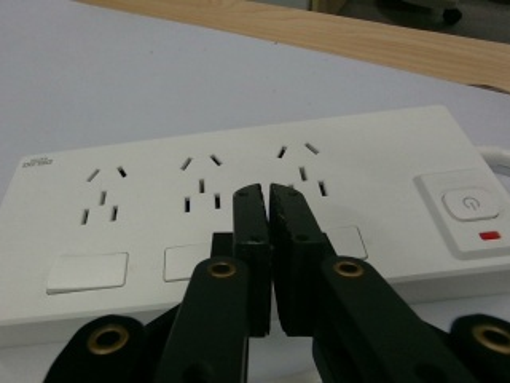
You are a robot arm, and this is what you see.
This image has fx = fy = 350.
Q: If this photo were mirrored left-to-right, would the power button seen at (x=470, y=205) then appear to the right of the power strip?
A: no
Q: To check whether a tray fits between them, you run a ruler from the power button seen at (x=470, y=205) toward the power strip. Which way in the picture does it point, right or left?
A: left
